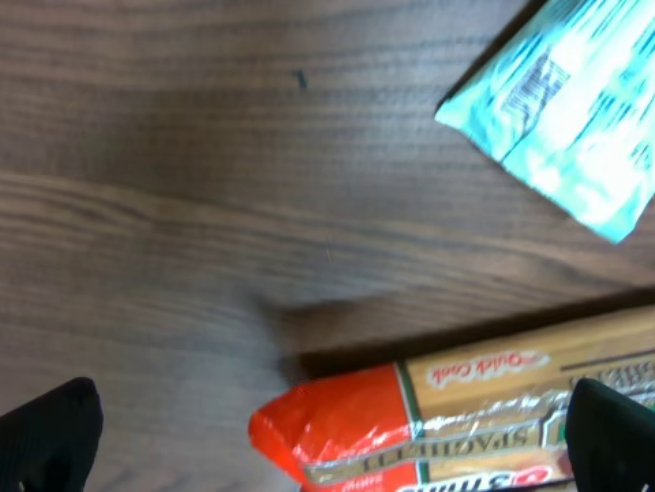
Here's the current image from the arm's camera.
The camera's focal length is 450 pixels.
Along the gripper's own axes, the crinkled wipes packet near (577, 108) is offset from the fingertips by 9.0 cm to the right, 4.8 cm up and 9.1 cm forward.
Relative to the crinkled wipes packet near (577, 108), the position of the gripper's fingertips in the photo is lower.
